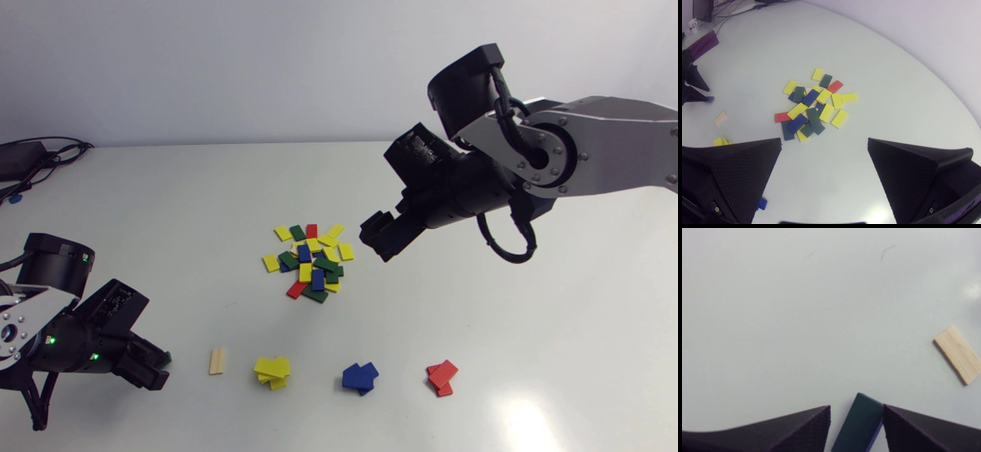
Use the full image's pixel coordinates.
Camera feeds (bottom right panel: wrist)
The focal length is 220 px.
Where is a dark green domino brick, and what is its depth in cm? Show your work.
Pixel: (858, 429)
Opposite edges: (843, 423), (876, 439)
Size in the image = √((876 - 843)² + (439 - 423)²) = 37 px
Physical size ≈ 2.3 cm
Distance = focal length × physical size / size in the image = 220 × 2.3 / 37 = 13.7 cm
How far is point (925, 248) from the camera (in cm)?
16.7
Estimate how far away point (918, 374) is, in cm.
14.1
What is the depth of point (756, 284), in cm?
16.9
